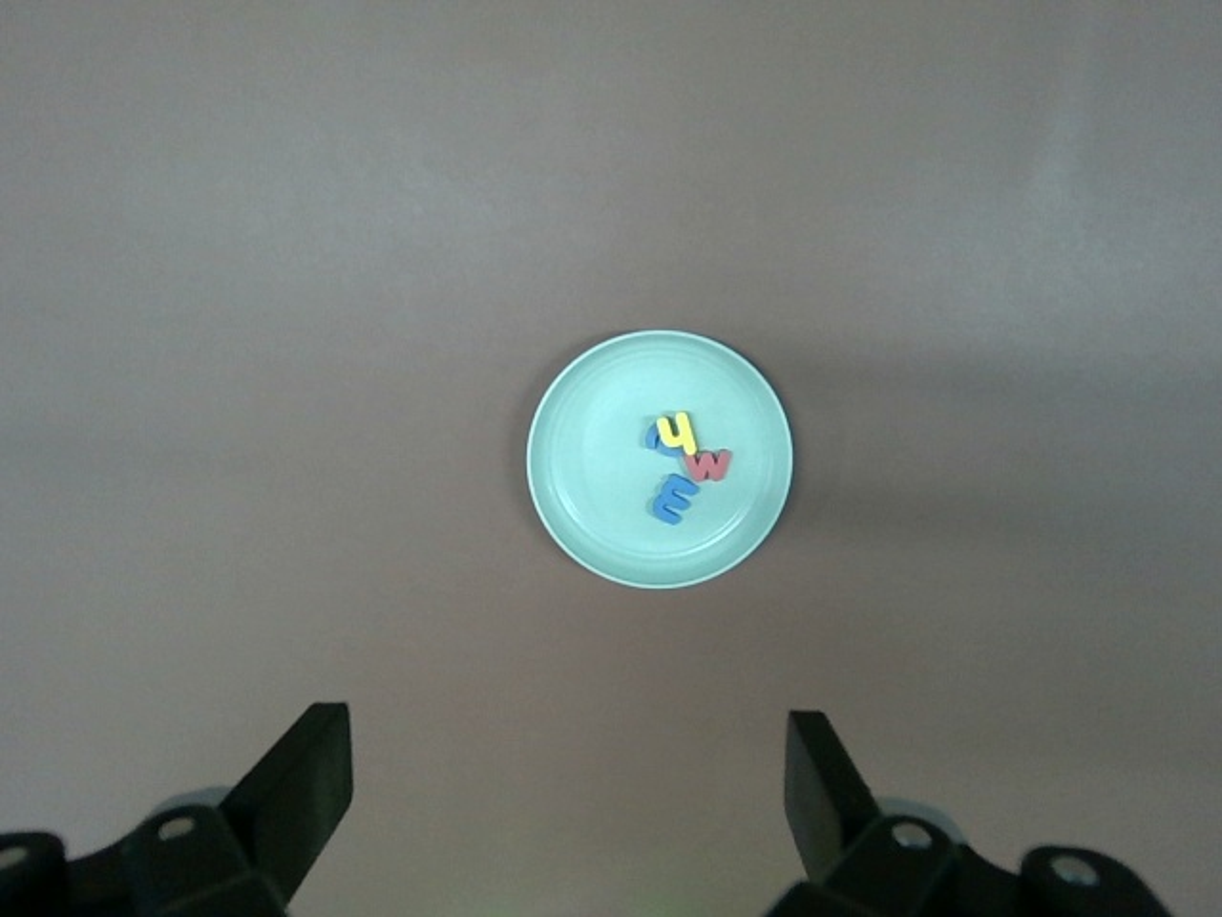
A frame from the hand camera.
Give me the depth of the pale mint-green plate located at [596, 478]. The depth is 583 mm.
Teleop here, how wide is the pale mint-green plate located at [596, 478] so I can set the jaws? Probably around 198 mm.
